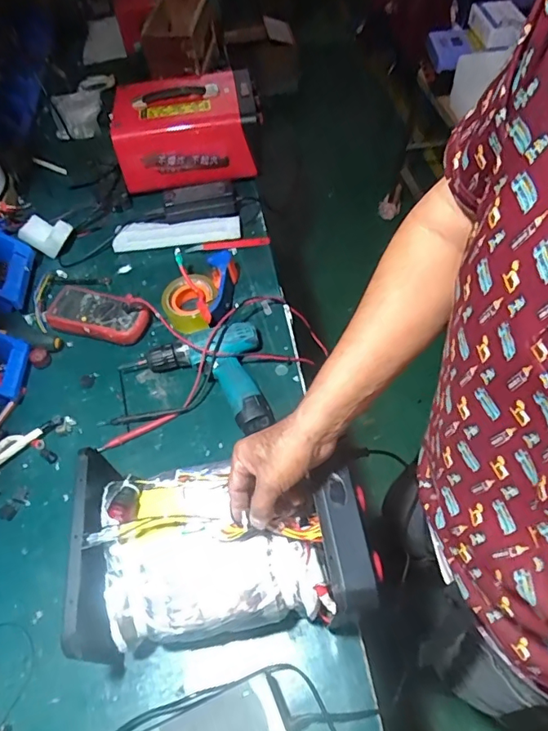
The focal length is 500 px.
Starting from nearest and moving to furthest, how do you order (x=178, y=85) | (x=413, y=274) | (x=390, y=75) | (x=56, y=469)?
1. (x=413, y=274)
2. (x=56, y=469)
3. (x=178, y=85)
4. (x=390, y=75)

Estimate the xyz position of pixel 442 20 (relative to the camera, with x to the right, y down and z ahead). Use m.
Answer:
(0.759, -1.559, 2.291)

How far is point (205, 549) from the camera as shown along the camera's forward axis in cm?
55.4

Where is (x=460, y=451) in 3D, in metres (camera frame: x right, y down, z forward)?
(0.125, 0.058, 0.336)

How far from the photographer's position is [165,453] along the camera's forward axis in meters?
0.745

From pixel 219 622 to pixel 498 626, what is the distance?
0.290m

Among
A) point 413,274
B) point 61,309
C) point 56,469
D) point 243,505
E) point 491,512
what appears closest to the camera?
point 491,512

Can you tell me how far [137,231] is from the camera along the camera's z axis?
39.62 inches

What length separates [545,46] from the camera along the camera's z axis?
0.825ft

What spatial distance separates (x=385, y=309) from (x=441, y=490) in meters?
0.168

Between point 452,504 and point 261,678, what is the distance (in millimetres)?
331

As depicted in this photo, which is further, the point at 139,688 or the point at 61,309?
the point at 61,309

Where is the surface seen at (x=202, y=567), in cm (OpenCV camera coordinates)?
(-8.1, 22.6, 54.9)

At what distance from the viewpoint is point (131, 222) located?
3.354 ft

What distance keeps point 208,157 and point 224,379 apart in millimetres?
556

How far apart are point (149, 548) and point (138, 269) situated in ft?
1.997

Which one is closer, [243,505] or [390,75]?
[243,505]

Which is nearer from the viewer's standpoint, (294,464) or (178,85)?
(294,464)

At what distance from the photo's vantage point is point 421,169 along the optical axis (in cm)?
232.0

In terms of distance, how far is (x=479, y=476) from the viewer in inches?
12.89

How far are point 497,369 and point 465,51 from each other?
1638 millimetres

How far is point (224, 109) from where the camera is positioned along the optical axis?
1.060m

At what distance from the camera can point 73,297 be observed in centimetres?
87.6
